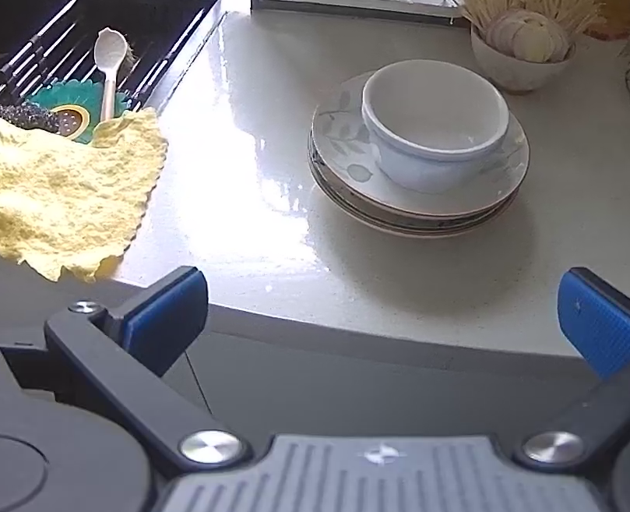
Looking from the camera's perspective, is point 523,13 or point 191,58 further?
point 191,58

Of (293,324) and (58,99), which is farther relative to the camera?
(58,99)

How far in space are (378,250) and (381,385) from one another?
115 mm

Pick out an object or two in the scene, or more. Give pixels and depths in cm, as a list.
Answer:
- yellow cloth (43, 187): 50.4 cm
- white bowl (434, 125): 49.9 cm

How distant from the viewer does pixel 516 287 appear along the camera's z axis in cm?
45.7

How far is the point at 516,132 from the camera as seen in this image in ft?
1.60

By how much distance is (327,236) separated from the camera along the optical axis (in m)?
0.49

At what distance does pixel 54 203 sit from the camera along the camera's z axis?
496mm

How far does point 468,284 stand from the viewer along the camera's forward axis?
0.46 m

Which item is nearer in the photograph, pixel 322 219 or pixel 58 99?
pixel 322 219

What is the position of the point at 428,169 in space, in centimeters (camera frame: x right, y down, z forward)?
(8.6, -6.5, 43.8)

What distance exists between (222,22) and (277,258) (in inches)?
14.47

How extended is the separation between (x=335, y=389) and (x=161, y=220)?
208mm

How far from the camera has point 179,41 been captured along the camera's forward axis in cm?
68.7

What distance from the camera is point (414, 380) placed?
0.47 metres

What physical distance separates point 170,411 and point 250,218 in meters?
0.43

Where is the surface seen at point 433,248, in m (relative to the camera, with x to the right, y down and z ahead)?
(0.098, -0.006, 0.482)

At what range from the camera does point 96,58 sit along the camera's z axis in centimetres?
73.9
